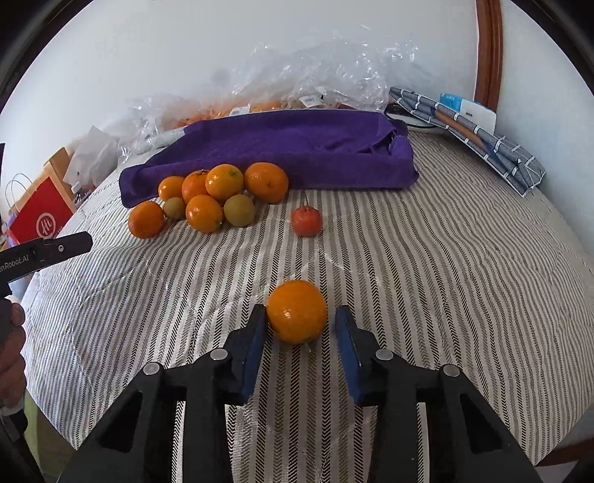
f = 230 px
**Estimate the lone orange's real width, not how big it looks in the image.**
31 millimetres

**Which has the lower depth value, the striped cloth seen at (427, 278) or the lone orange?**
The lone orange

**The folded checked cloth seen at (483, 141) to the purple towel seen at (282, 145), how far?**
317 millimetres

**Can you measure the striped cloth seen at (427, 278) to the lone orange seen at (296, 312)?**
96 millimetres

